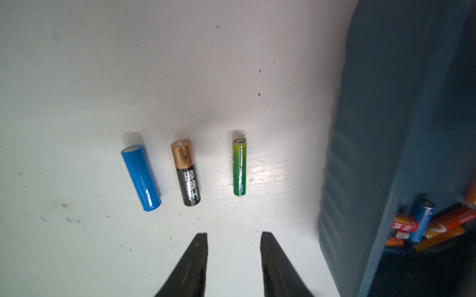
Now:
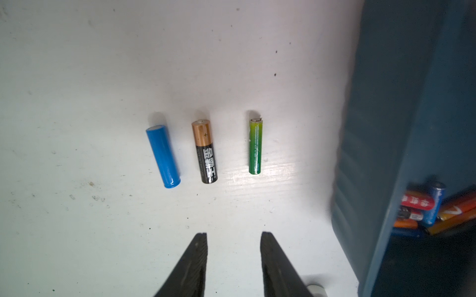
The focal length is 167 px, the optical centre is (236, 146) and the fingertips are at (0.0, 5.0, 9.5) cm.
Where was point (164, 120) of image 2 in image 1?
[141, 139]
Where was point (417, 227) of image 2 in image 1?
[403, 245]
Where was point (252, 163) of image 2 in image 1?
[236, 184]
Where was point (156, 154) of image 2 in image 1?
[133, 176]
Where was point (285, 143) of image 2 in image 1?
[271, 162]
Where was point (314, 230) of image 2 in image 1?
[302, 247]
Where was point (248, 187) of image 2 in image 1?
[233, 207]
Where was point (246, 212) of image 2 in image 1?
[231, 232]
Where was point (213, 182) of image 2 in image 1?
[195, 204]
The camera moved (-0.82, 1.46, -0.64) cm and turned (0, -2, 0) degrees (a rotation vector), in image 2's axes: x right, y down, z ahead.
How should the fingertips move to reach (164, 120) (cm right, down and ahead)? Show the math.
Same point in image 1: (141, 139)
Lens distortion: small
With the camera's turn undone = (141, 139) rotated by (0, 2, 0) degrees = (149, 139)
Shift in y = 139 - 120 = 19 px
Pixels from centre = 139 - 146 = -7 px
Depth = (focal length * move down - pixels from centre * move ahead) / shift = (167 * 1.46 - (-7) * (-0.64)) / 19 = (243.82 - 4.48) / 19 = 239.34 / 19 = 12.6 cm
Right of the camera = (x - centre x) * depth / focal length = (164 - 236) * 12.6 / 167 = -5.4 cm
Down from the camera = (y - centre y) * depth / focal length = (120 - 146) * 12.6 / 167 = -2.0 cm
From the fingertips = (right, down, depth) - fingertips = (-5.4, -2.0, 12.6) - (0.0, 5.0, 9.5) = (-5.4, -7.0, 3.1) cm
Between the fingers? no
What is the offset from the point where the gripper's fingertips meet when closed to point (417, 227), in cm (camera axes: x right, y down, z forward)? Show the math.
Same point in image 1: (403, 245)
Lens distortion: small, but non-square pixels can throw off triangulation
Estimated depth ≈ 15.6 cm
Right of the camera ≈ 17.0 cm
Down from the camera ≈ 7.2 cm
From the fingertips = (right, down, depth) - fingertips = (17.0, 7.2, 15.6) - (0.0, 5.0, 9.5) = (17.0, 2.2, 6.1) cm
Between the fingers? no
